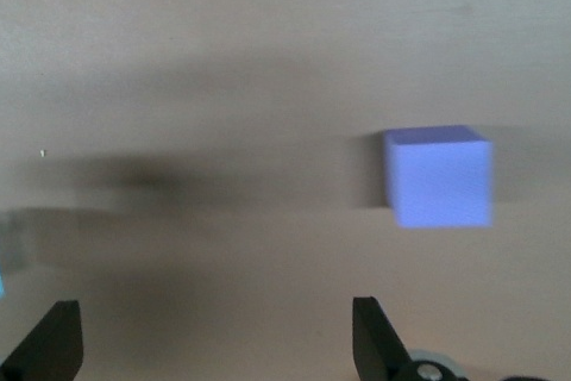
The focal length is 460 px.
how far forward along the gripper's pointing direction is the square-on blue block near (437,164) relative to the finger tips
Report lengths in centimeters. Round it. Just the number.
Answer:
15
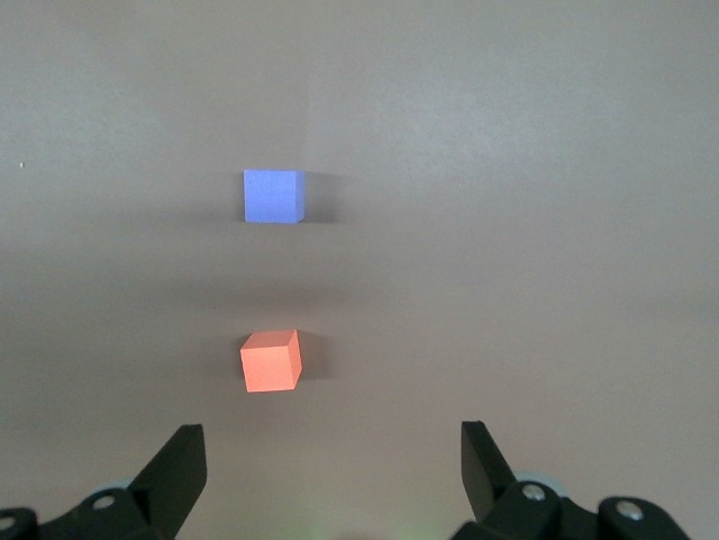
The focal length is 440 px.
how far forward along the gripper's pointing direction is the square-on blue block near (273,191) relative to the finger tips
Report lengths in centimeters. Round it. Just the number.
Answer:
35
